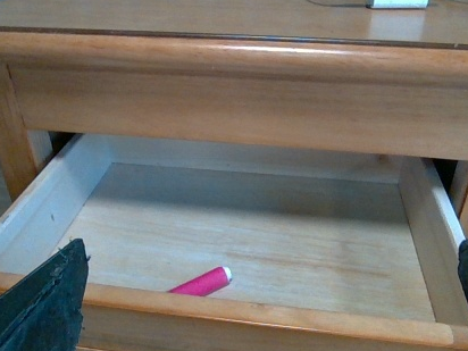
* **jaw tip to the drawer at (205,315) distance:** 0.141 meters
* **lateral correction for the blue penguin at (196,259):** Blue penguin not visible
* **horizontal and vertical fingertip correction for the pink marker at (201,282):** Left 0.030 meters / down 0.205 meters
